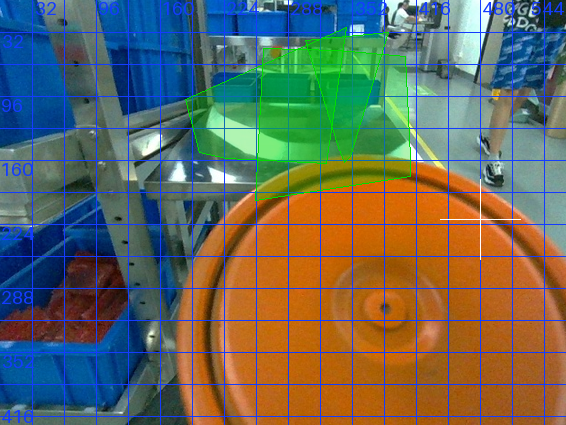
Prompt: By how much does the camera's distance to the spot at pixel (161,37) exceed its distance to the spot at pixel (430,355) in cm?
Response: 84.3 centimeters.

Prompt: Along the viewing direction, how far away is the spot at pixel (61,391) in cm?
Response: 71.5 centimeters.

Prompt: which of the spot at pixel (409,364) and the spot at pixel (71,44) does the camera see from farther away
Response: The spot at pixel (71,44).

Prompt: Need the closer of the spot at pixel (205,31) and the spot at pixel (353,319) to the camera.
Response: The spot at pixel (353,319).

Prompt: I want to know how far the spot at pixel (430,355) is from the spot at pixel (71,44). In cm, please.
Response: 55.4 centimeters.

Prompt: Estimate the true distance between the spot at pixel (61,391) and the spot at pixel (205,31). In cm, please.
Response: 98.0 centimeters.

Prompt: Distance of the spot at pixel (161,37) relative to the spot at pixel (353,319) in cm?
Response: 102.7 centimeters.

